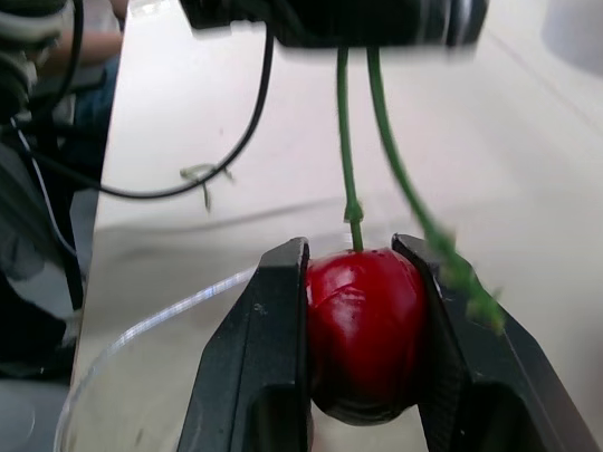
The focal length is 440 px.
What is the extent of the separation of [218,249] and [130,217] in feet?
0.274

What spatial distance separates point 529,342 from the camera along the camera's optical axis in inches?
2.47

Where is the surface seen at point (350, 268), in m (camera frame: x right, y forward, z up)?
(0.008, 0.075, -0.007)

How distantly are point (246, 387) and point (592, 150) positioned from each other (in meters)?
0.346

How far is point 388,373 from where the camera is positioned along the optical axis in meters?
0.068

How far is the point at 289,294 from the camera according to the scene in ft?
0.233

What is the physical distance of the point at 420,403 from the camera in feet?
0.245

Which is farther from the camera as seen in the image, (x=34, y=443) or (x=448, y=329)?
(x=34, y=443)

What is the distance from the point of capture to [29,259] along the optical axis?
932 millimetres

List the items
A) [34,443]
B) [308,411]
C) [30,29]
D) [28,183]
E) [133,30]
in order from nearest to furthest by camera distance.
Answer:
[308,411]
[30,29]
[34,443]
[133,30]
[28,183]

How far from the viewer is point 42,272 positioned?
3.158 ft

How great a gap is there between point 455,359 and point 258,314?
0.029 metres

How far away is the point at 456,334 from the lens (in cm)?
6.2

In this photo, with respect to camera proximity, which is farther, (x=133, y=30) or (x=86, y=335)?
(x=133, y=30)

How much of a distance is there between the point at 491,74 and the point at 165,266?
0.326 m

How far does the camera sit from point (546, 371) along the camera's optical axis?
0.060 metres

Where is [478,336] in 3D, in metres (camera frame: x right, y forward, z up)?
(0.025, 0.062, -0.016)

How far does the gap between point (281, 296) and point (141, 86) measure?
0.448 metres

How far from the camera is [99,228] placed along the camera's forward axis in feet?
1.081

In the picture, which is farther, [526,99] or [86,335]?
[526,99]

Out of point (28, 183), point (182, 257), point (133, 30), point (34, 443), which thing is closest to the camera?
point (182, 257)

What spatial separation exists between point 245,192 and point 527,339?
0.910 ft

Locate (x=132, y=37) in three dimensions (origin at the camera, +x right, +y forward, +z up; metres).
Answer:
(-0.205, 0.528, 0.229)
